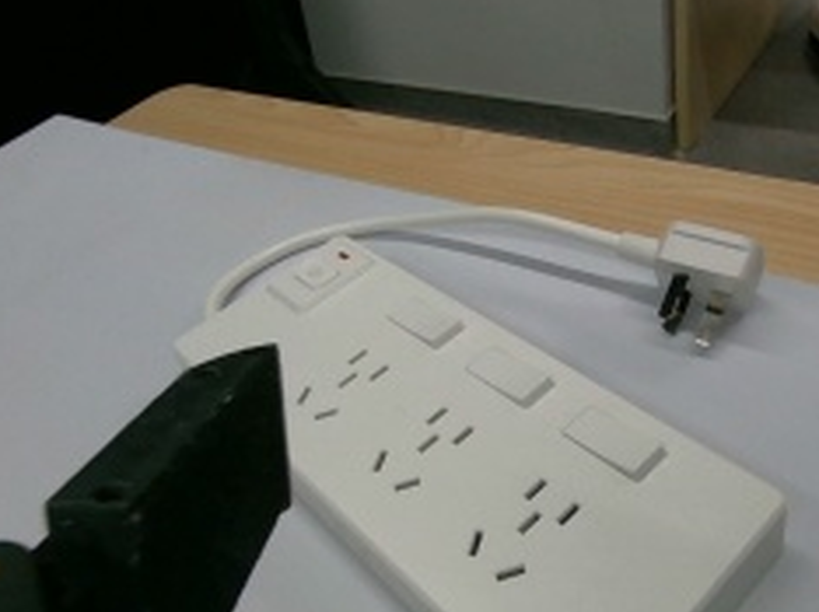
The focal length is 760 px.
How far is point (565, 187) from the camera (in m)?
0.41
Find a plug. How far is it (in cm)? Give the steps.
Position in the image: (708, 257)
Edge pixels: (657, 259), (744, 303)
Size in pixels = sqrt((744 - 657)**2 + (303 - 259)**2) = 97 px
Physical size ~ 3.6 cm
Distance from the camera = focal length * physical size / size in pixels = 760 * 3.6 / 97 = 28.2 cm
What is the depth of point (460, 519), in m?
0.21
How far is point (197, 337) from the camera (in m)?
0.30
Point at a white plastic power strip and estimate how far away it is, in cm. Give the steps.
Position in the image: (512, 494)
Edge pixels: (376, 569), (569, 367)
Size in pixels = sqrt((569 - 376)**2 + (569 - 367)**2) = 279 px
Physical size ~ 8.6 cm
Distance from the camera = focal length * physical size / size in pixels = 760 * 8.6 / 279 = 23.4 cm
